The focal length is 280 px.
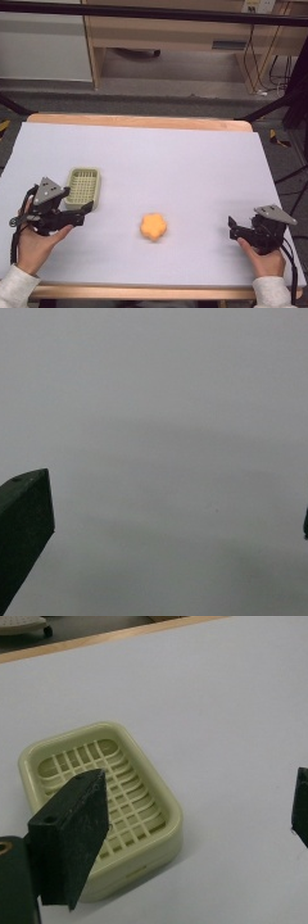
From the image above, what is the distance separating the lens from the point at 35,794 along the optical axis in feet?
0.629

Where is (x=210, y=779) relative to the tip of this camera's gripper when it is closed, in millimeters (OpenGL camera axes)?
(31, -1, -125)

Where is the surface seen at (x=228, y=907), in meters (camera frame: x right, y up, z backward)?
(0.047, -0.087, -0.171)

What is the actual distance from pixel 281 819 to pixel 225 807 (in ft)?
0.145

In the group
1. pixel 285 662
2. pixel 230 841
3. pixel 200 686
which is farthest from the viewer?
pixel 285 662

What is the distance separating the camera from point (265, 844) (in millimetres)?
197

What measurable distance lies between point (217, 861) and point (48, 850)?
148 millimetres

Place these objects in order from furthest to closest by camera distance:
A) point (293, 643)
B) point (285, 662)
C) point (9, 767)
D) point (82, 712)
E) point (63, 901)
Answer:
point (293, 643) > point (285, 662) > point (82, 712) > point (9, 767) > point (63, 901)

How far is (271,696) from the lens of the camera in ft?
1.037

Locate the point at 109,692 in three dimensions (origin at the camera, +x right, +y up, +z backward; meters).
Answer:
(-0.050, 0.088, -0.320)

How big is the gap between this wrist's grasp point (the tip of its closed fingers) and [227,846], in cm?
10.4

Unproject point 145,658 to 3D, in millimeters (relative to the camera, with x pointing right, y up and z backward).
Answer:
(-10, 148, -371)

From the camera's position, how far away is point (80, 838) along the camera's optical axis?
0.077 metres

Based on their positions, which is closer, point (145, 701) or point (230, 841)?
point (230, 841)

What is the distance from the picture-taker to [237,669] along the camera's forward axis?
354mm

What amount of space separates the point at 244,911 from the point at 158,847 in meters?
0.067

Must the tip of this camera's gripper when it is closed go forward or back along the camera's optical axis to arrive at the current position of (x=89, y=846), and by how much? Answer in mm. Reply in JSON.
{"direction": "back", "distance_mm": 30}

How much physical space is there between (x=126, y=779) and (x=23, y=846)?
0.149 m

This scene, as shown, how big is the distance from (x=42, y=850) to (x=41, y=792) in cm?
14.1

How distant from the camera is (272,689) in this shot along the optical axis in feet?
1.063

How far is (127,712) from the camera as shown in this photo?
296 millimetres

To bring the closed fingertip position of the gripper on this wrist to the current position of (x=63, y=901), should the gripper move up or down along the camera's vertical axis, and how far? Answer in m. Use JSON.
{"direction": "down", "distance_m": 0.025}

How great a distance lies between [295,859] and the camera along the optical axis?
7.45 inches

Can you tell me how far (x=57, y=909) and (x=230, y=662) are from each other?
1.111ft

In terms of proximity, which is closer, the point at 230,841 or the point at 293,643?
the point at 230,841

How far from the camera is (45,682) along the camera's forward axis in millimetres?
334

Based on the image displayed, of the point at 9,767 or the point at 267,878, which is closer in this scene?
the point at 267,878
